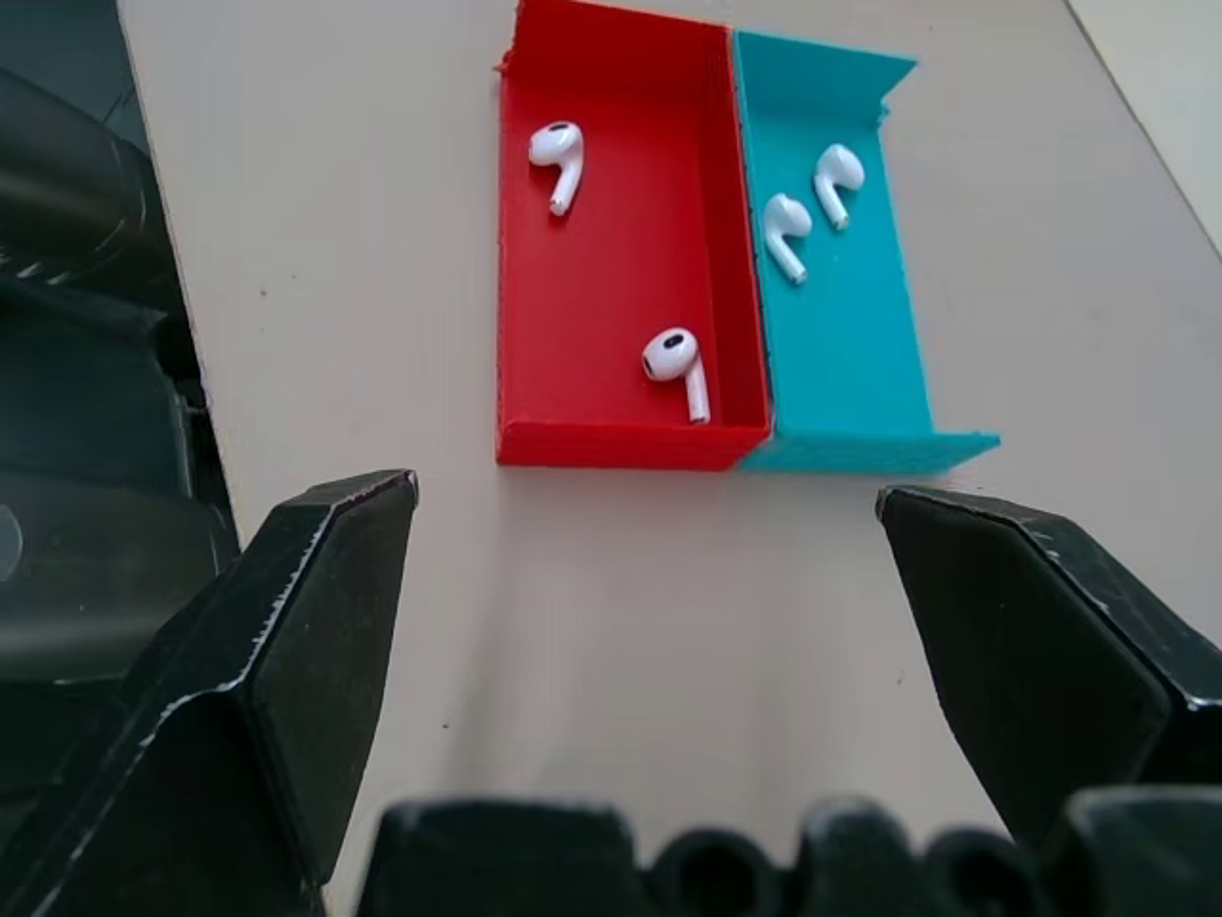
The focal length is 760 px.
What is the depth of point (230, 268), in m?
0.225
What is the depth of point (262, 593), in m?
0.064
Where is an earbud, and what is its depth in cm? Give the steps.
Position in the image: (558, 144)
Endpoints: (556, 123), (556, 214)
Apparent size = 214 − 123 = 91 px
Physical size ≈ 3.0 cm
Distance from the camera = focal length × physical size ÷ apparent size = 760 × 3.0 ÷ 91 = 25.1 cm
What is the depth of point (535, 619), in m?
0.209
